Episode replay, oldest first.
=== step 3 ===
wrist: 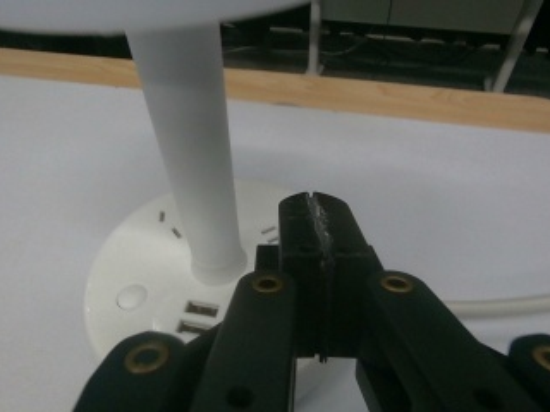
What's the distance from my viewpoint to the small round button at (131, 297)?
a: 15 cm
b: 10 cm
a
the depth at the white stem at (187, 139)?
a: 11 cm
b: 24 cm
a
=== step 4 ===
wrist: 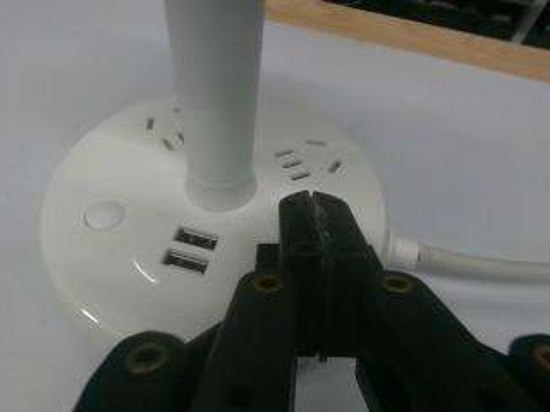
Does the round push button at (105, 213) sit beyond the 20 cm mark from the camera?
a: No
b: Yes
a
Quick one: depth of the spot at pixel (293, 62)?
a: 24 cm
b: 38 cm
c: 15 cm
a
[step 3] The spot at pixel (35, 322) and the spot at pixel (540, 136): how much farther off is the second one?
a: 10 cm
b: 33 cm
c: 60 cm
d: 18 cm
a
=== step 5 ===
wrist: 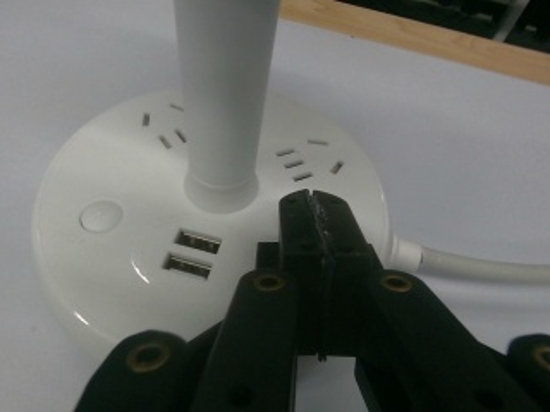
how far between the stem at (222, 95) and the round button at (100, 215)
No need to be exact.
6 cm
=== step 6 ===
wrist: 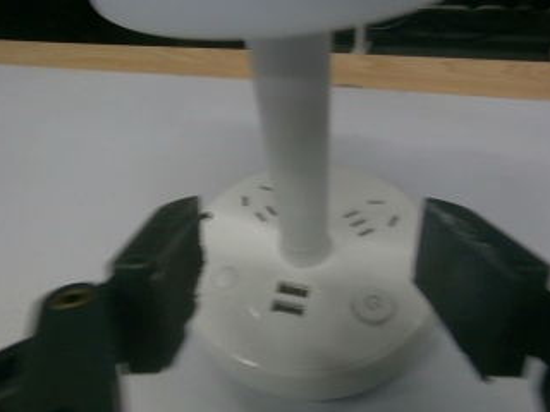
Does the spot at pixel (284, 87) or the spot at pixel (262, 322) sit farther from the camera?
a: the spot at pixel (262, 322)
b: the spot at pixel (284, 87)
a
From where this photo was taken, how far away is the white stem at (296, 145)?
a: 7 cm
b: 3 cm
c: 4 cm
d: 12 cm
d
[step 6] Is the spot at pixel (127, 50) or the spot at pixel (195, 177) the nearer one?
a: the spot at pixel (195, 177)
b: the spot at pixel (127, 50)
a
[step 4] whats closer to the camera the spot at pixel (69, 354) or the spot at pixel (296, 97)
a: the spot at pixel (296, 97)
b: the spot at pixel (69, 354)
b
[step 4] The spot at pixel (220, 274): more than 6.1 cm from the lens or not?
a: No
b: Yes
b
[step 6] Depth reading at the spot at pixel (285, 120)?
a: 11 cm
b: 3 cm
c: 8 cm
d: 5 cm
a
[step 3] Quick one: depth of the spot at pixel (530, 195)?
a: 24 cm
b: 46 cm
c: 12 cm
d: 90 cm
a
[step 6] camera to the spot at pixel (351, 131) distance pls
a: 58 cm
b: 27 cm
b
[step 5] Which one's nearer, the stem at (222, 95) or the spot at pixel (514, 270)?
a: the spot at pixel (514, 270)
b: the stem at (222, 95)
b
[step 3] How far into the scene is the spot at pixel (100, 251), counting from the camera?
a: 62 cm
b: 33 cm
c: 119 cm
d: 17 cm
d
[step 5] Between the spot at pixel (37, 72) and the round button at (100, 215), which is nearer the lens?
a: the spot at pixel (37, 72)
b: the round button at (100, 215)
b
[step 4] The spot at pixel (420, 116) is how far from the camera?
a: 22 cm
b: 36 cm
a
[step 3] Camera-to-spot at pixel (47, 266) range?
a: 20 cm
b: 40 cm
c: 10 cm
a
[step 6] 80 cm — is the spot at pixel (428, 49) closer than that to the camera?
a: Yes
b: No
b
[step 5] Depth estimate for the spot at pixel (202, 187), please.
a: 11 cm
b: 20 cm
a
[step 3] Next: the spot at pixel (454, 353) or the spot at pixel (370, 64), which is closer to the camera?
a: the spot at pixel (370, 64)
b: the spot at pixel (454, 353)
b
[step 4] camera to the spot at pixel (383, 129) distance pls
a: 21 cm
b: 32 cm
a
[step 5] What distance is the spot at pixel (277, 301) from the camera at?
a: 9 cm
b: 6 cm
b
